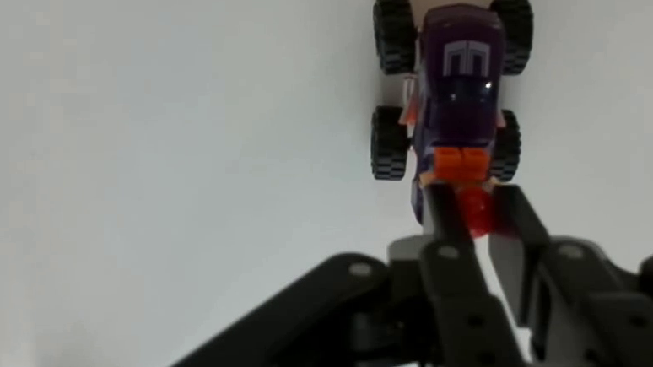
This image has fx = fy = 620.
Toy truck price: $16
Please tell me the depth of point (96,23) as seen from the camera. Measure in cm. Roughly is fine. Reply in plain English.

23 centimetres from the camera.

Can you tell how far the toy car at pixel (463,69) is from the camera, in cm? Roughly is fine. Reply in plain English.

The camera is 18 centimetres from the toy car at pixel (463,69).

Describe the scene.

A dark purple toy monster truck with chunky black tyres and orange parts sits on a plain pale surface. Black gripper fingers reach in from the bottom of the view, with something red between their tips. The rest of the surface looks empty.

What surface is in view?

A plain, pale surface

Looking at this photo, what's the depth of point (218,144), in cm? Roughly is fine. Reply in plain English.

About 24 centimetres from the camera.

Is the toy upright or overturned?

Upright

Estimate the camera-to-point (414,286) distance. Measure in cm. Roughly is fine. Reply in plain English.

Approximately 12 centimetres.

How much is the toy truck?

16 dollars

